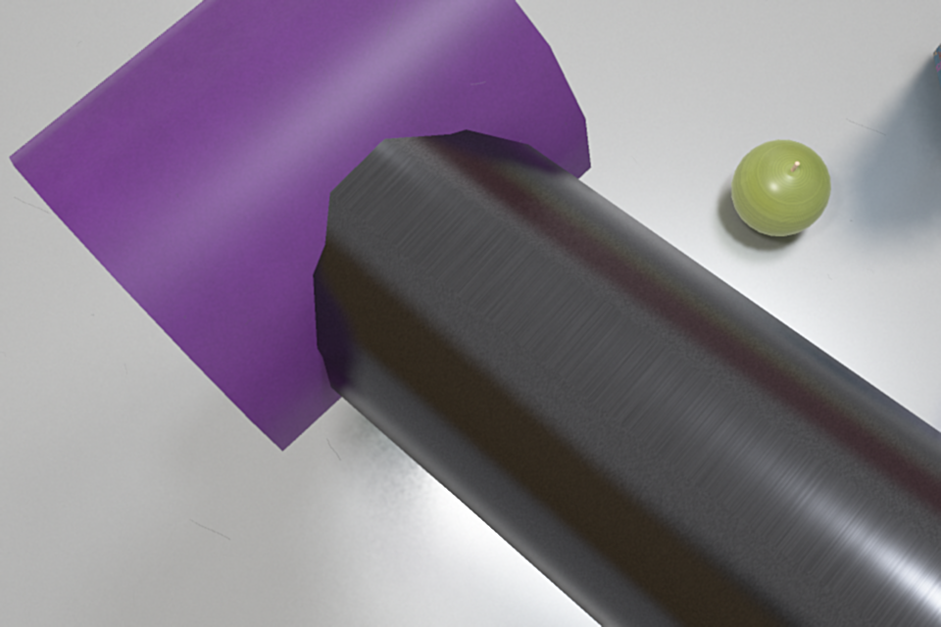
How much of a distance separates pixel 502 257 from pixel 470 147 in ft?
0.088

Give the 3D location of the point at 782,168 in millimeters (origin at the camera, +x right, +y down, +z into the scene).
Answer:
(190, -88, 658)

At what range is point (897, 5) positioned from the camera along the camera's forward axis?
750 millimetres

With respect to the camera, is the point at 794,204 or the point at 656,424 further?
the point at 794,204

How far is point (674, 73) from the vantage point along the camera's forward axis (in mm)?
738

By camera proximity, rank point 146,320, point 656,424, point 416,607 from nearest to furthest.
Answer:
point 656,424, point 416,607, point 146,320

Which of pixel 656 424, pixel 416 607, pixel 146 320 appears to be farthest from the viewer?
pixel 146 320

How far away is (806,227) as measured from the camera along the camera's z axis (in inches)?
26.66

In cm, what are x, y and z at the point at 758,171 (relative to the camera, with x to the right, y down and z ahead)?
(17.6, -8.7, 66.3)

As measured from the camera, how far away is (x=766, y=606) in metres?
0.165

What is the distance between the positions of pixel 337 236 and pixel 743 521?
87mm

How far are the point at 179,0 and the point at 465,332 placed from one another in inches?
25.43

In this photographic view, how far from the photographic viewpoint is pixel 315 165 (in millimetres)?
199

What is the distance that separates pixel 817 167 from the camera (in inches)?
26.04

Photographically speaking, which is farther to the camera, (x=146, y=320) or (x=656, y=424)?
(x=146, y=320)

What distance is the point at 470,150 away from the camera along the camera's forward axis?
0.669 ft

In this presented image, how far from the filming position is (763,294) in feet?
2.277

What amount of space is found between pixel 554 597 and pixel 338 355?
0.474m

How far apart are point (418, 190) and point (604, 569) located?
0.074 m

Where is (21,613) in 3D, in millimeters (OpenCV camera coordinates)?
(-268, 179, 646)

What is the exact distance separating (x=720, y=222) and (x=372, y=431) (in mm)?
263

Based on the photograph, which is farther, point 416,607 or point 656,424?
point 416,607

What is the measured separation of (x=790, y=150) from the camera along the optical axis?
2.176 ft
